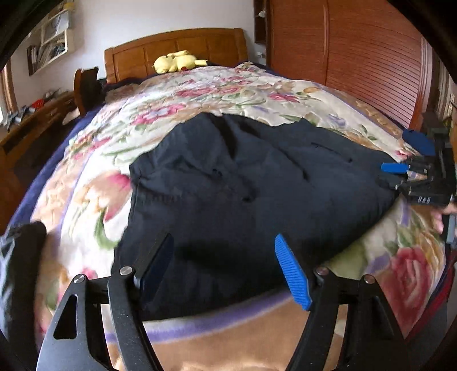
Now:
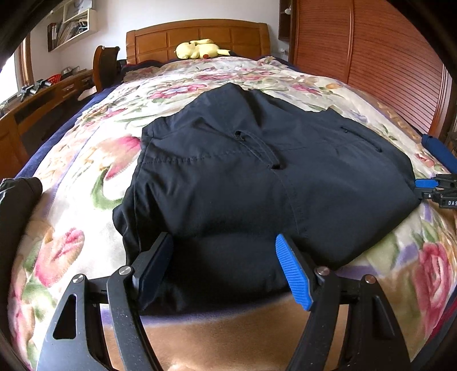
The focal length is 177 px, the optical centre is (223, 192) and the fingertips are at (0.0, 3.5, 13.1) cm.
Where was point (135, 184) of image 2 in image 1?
[131, 226]
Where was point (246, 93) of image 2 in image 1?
[219, 121]
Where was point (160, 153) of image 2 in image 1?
[148, 193]
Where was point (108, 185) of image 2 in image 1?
[108, 227]
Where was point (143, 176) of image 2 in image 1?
[137, 218]
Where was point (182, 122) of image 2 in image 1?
[164, 160]
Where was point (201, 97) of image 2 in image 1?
[177, 133]
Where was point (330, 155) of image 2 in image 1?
[297, 179]
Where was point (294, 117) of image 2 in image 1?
[265, 142]
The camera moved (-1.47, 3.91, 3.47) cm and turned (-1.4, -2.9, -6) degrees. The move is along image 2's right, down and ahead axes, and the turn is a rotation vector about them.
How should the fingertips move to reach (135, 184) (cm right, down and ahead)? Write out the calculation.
Match in image 1: (131, 226)
Lens distortion: too large to triangulate
Estimated depth ≈ 13.6 cm
Right of the camera ≈ -7.5 cm
Down from the camera ≈ -0.6 cm
Offset = (right, down, depth) - fingertips = (-7.5, -0.6, 13.6) - (0.0, 3.5, 13.1) = (-7.5, -4.1, 0.5) cm
Between the fingers? no
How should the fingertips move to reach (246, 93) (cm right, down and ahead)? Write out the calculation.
Match in image 1: (219, 121)
Lens distortion: too large to triangulate
Estimated depth ≈ 28.2 cm
Right of the camera ≈ 4.0 cm
Down from the camera ≈ -17.9 cm
Offset = (right, down, depth) - fingertips = (4.0, -17.9, 28.2) - (0.0, 3.5, 13.1) = (4.0, -21.4, 15.1) cm
Between the fingers? no
